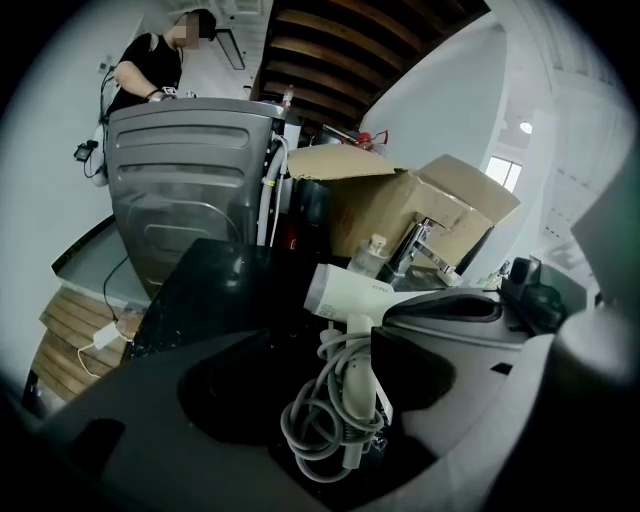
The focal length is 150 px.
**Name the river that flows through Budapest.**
The Danube

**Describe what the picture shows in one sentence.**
A wide-angle view of a cluttered room shows a white hair dryer with a coiled grey cord, an open cardboard box, a metal faucet, a large grey plastic object and a person in a black top and cap standing at the back.

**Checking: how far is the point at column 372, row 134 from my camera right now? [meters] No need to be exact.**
1.46

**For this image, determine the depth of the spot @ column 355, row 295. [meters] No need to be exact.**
0.18

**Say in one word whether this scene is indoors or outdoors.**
Indoors

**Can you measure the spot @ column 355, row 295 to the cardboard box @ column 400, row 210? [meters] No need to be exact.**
0.27

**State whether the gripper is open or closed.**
The gripper appears to be open.

